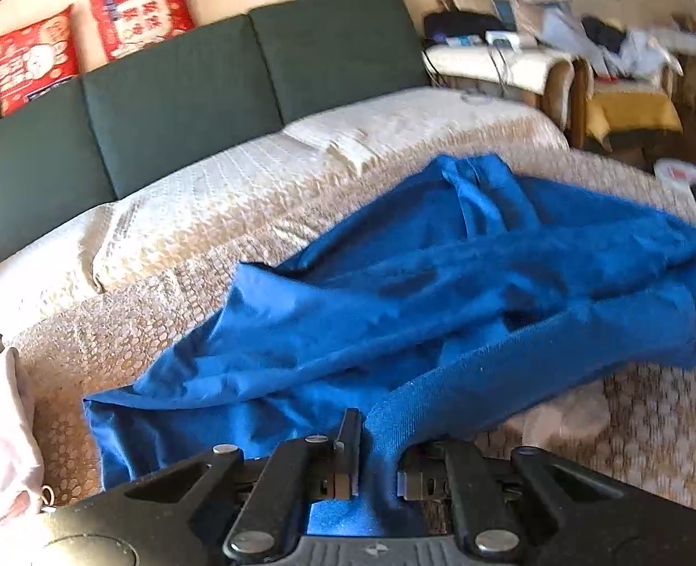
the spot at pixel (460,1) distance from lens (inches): 55.6
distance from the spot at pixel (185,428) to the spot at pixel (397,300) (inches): 8.2
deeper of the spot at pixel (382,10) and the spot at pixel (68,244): spot at pixel (382,10)
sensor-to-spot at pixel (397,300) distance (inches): 13.9
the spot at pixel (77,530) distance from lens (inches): 2.1
